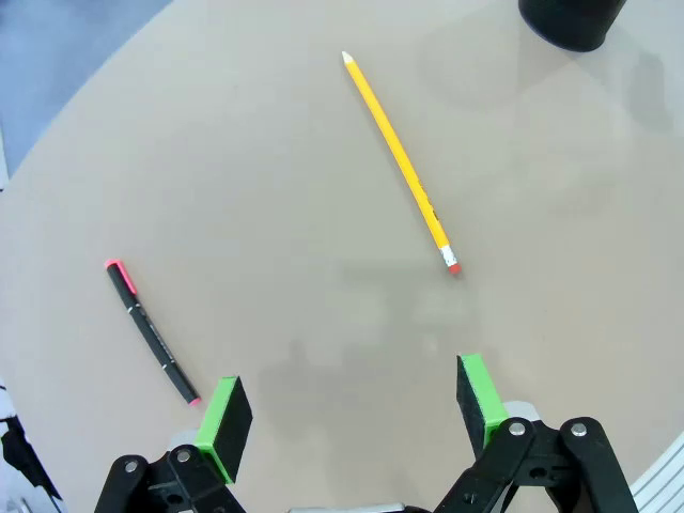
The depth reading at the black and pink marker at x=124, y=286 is 279 mm.
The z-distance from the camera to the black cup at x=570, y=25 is 215 mm.
